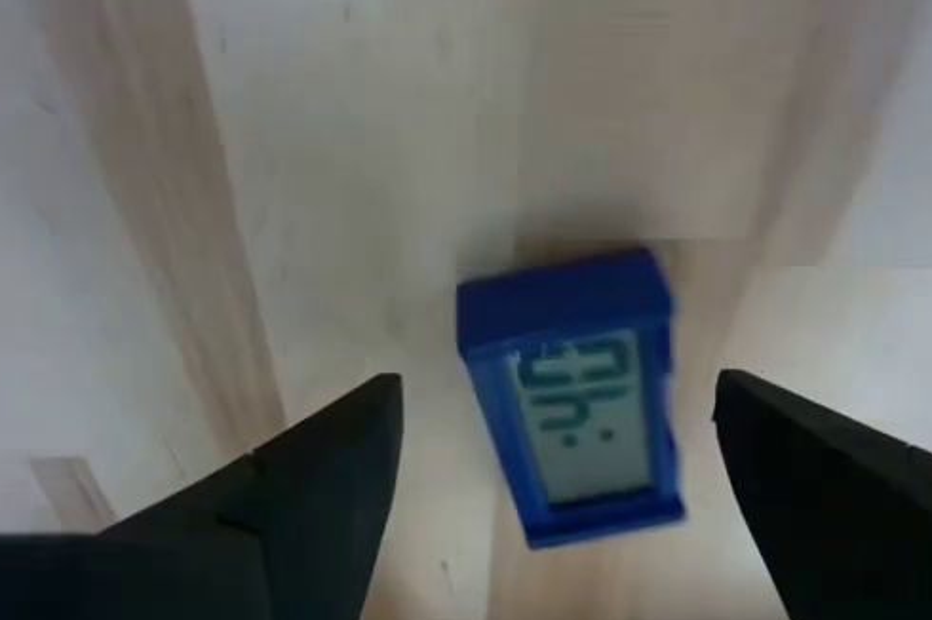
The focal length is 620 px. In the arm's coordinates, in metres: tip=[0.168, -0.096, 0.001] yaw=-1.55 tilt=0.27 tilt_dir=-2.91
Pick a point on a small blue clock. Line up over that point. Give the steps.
Small blue clock: at (579, 419)
Going straight down, the gripper lands at: (573, 401)
Gap right in the picture ≈ 0.002 m
Gap up in the picture ≈ -0.005 m
Picture right, in the arm's axes = (cos(yaw), sin(yaw)) = (cos(-1.55), sin(-1.55)) = (0.021, -1.000)
Picture up, in the arm's axes = (-sin(yaw), cos(yaw)) = (1.000, 0.021)
Move = gap right × picture right + gap up × picture up = 0.002 × (0.021, -1.000) + (-0.005) × (1.000, 0.021) = (-0.005, -0.002) m
New position = tip + move = (0.168, -0.096) + (-0.005, -0.002) = (0.163, -0.098) m
Length of the move = √((-0.005)² + (-0.002)²) = 0.005 m
Lined up to begin with (within 0.02 m)? 0.005 < 0.02, so yes
